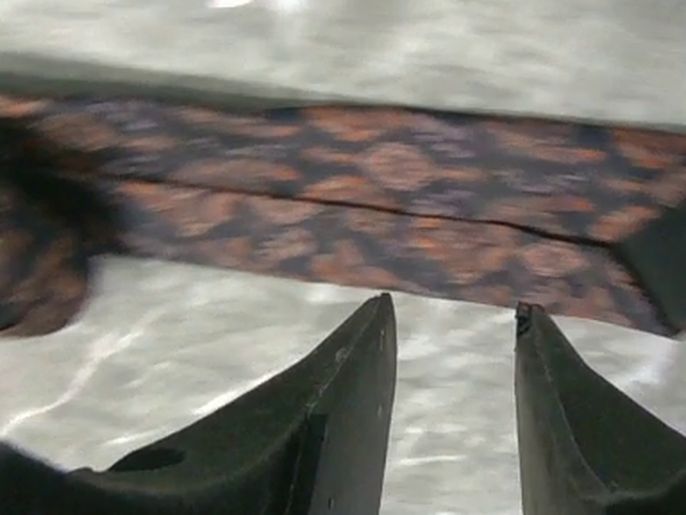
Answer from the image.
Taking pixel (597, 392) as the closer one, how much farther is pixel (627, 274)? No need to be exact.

149 millimetres

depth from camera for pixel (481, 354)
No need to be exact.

282 millimetres

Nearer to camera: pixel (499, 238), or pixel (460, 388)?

pixel (499, 238)

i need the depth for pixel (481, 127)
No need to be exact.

220 millimetres

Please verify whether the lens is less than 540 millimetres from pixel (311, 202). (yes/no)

yes

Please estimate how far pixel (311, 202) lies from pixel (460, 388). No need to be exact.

102 millimetres

